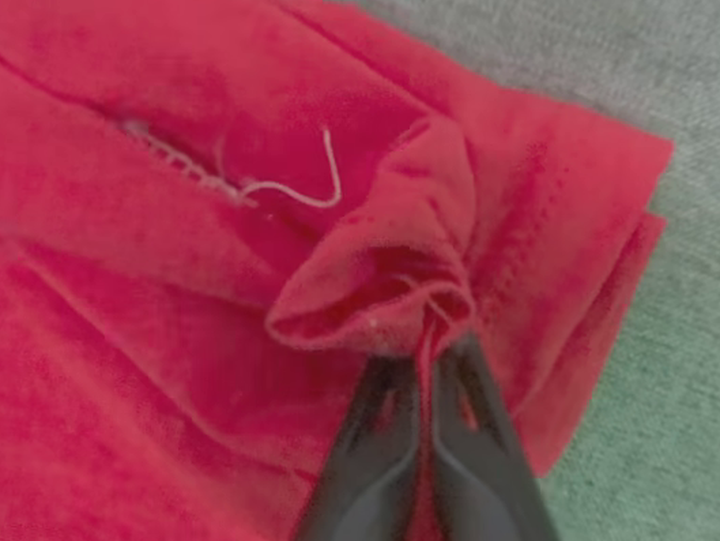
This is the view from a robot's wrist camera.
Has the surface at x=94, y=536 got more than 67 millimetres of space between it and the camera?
Yes.
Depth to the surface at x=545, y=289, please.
10.1 centimetres.
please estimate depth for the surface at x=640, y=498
11.2 centimetres.
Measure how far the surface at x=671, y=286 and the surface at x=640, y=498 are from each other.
3.6 centimetres.
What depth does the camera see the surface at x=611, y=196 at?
9.9 centimetres.
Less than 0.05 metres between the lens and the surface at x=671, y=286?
No.
